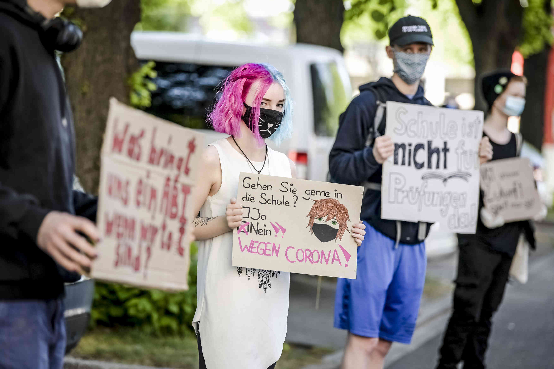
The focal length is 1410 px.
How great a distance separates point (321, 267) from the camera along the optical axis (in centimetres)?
607

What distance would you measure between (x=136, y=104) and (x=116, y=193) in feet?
29.0

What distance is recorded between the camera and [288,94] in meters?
6.22

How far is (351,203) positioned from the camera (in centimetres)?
608

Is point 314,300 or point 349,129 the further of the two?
point 314,300

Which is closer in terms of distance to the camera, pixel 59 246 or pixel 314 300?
pixel 59 246

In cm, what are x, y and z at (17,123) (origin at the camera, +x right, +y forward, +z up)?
(-67, 366, 16)

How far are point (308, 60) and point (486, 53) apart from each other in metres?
8.74

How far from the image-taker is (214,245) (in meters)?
5.91

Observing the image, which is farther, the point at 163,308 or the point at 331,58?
the point at 331,58

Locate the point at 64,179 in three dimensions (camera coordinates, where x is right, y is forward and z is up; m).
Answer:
(-0.59, 3.92, 0.01)

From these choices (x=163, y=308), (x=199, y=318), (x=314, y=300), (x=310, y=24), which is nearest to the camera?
(x=199, y=318)

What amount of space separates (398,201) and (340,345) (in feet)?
16.5

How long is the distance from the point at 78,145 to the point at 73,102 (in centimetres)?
39

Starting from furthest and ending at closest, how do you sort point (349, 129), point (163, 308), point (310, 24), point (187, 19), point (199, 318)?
1. point (187, 19)
2. point (310, 24)
3. point (163, 308)
4. point (349, 129)
5. point (199, 318)

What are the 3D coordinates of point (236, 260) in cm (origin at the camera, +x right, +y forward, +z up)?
(-16, 576, -31)

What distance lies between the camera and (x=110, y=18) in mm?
11529

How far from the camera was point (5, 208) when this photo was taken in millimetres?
3502

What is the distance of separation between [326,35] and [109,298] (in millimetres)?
8324

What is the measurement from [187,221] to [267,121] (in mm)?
1858

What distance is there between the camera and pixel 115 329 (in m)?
11.6

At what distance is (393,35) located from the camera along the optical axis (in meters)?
7.77

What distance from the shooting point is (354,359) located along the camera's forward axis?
24.8 feet
